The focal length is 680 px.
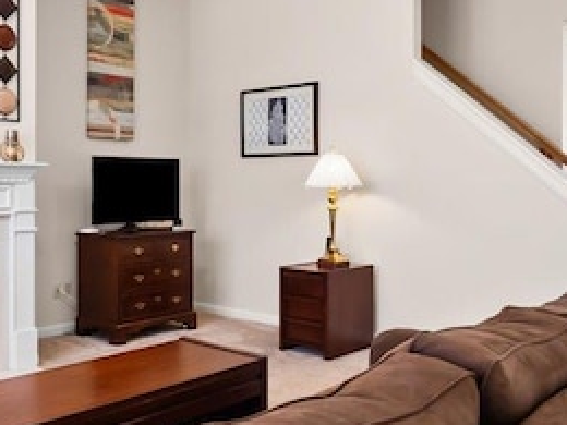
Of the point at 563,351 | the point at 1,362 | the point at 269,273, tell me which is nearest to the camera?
the point at 563,351

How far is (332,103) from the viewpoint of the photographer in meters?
5.24

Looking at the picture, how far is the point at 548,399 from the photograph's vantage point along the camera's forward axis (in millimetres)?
1376

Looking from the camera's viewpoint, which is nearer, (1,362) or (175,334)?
(1,362)

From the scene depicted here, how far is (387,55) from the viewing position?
4952mm

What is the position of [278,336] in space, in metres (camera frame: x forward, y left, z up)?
(5.15, 0.06, -0.92)

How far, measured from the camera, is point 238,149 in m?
5.76

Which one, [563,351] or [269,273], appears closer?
[563,351]

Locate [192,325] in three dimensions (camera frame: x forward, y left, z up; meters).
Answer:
(5.31, 0.72, -0.88)

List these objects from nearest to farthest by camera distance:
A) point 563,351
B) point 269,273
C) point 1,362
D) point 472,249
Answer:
1. point 563,351
2. point 1,362
3. point 472,249
4. point 269,273

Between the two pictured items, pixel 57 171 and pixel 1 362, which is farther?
pixel 57 171

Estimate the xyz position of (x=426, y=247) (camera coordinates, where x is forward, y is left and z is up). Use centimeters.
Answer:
(488, -96, -23)

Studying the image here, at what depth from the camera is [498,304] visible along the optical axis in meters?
4.66

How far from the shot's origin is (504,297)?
464 cm

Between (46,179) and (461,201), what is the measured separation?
9.68ft

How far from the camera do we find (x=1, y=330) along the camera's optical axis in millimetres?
3935

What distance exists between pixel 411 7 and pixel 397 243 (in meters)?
1.65

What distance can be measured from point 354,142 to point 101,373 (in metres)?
3.18

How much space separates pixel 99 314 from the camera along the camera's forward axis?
191 inches

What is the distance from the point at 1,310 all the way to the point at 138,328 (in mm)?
1191

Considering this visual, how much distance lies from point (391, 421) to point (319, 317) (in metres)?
3.64

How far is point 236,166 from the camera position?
5784mm

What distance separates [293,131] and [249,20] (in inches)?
41.4
